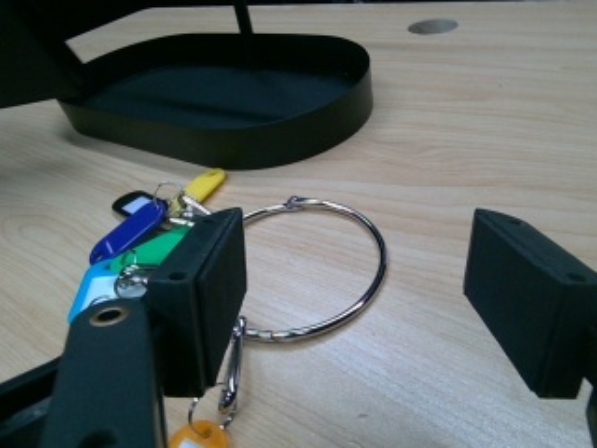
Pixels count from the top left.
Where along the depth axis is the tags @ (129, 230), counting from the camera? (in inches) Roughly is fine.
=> 9 in
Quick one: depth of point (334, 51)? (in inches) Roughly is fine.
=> 13 in
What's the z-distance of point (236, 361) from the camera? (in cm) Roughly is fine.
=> 15 cm
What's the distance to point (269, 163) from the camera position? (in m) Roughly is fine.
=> 0.25 m
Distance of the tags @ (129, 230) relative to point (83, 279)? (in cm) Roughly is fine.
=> 3 cm
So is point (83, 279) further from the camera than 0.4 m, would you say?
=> no
